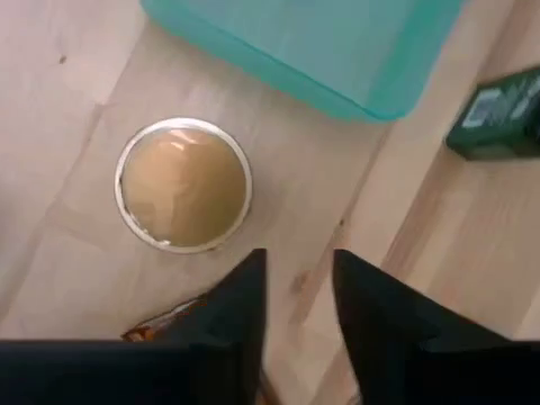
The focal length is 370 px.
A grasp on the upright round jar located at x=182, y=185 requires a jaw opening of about 0.097 m.
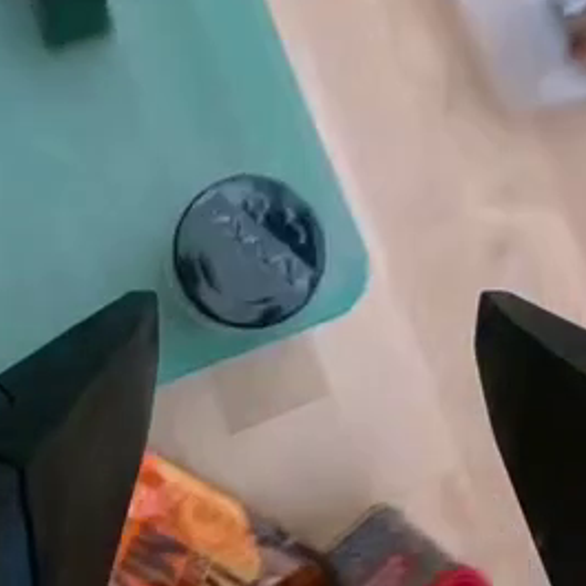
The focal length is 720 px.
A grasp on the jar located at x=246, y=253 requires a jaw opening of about 0.044 m.
